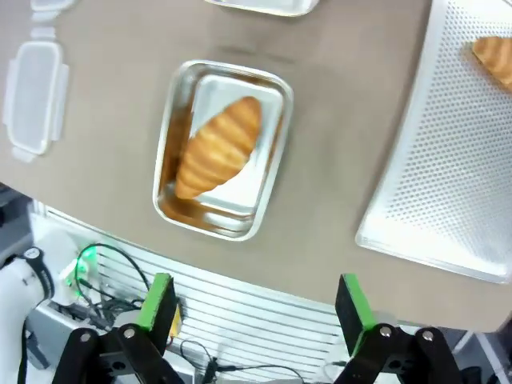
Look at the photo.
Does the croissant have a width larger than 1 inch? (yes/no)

Yes.

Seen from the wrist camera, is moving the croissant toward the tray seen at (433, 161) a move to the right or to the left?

Right.

